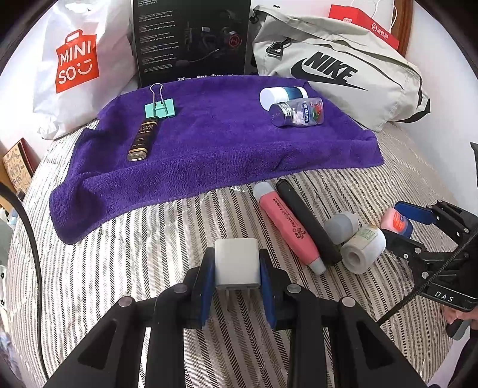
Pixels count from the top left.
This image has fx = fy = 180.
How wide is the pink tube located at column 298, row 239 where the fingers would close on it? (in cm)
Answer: The pink tube located at column 298, row 239: about 1.7 cm.
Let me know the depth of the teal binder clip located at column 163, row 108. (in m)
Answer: It's 0.213 m away.
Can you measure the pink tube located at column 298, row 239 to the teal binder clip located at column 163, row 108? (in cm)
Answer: 23.2 cm or so.
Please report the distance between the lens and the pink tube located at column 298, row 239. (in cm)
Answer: Around 12.5 cm.
